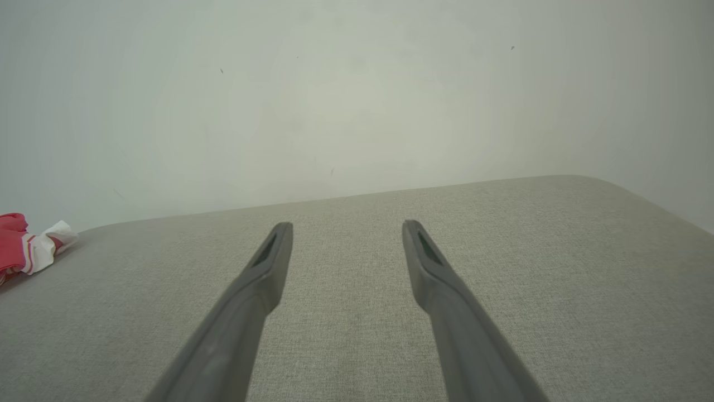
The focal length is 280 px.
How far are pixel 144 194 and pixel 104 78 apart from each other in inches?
11.00

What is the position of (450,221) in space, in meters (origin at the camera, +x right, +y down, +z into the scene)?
(0.118, -0.002, 0.347)

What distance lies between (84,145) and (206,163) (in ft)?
1.08

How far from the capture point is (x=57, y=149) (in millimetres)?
668

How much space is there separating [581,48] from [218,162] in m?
0.80

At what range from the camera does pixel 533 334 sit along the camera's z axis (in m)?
0.20

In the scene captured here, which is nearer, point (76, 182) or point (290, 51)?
point (290, 51)

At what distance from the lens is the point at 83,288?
1.088 ft

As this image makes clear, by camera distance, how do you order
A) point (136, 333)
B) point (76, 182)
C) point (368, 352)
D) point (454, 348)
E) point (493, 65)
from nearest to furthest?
point (454, 348) < point (368, 352) < point (136, 333) < point (493, 65) < point (76, 182)

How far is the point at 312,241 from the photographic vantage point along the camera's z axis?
350 millimetres

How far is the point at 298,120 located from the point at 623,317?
1.963 ft

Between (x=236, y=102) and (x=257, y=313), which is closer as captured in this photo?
(x=257, y=313)

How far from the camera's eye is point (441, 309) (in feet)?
0.24

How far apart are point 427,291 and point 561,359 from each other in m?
0.17

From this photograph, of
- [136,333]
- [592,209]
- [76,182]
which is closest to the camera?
[136,333]

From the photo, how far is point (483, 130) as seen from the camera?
578 mm

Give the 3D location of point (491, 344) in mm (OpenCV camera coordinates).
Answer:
(30, 27, 61)

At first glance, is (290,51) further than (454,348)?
Yes

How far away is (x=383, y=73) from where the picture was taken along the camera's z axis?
544 millimetres

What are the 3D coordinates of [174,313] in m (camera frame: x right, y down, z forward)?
(-0.187, 0.091, 0.271)

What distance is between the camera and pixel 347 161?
63.0 centimetres

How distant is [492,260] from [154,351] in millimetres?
329

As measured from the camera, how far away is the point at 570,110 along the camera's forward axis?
54.5 cm
